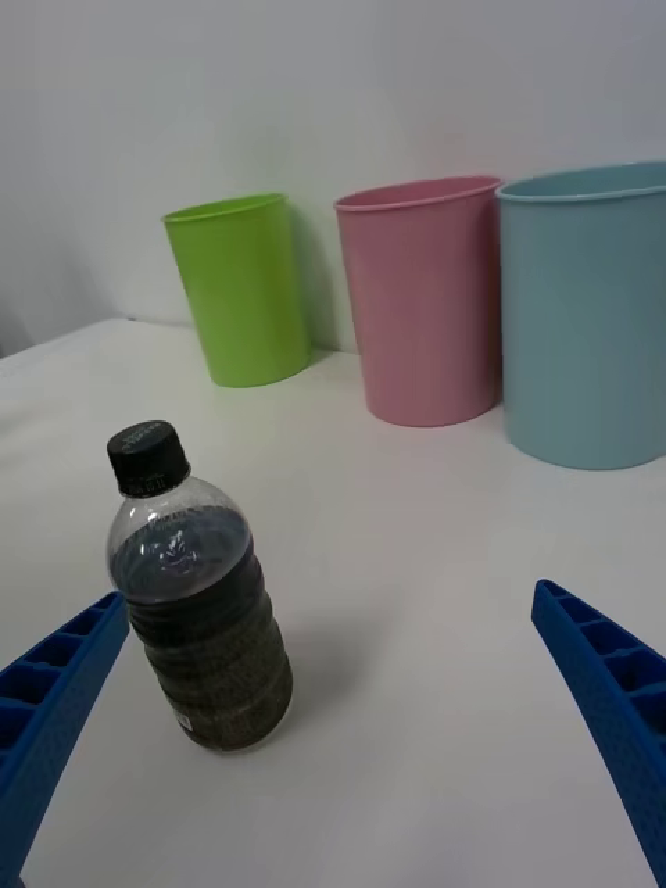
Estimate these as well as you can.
Toward which side of the frame must the black cap at (139, 461) be moved to get to the pink bin at (423, 282)? Select left or right.
(1) left
(2) right
2
Does the black cap at (139, 461) come in narrower than 1cm?
(1) No
(2) Yes
1
Versus the pink bin at (423, 282), is the bottle at (188, 572) further right or further left in the image?
(1) left
(2) right
1
When the pink bin at (423, 282) is moved over to the black cap at (139, 461), does it end up farther from the camera or closer to it?
(1) farther
(2) closer
2
To put the pink bin at (423, 282) at the black cap at (139, 461), which way in the frame must it move? Select up or down.
(1) up
(2) down
2
in the photo, does the bottle at (188, 572) have to go down or up to get to the pink bin at (423, 282)?
(1) up
(2) down
1
would the pink bin at (423, 282) travel farther from the camera or closer to it on its way to the bottle at (188, 572)?
(1) closer
(2) farther
1
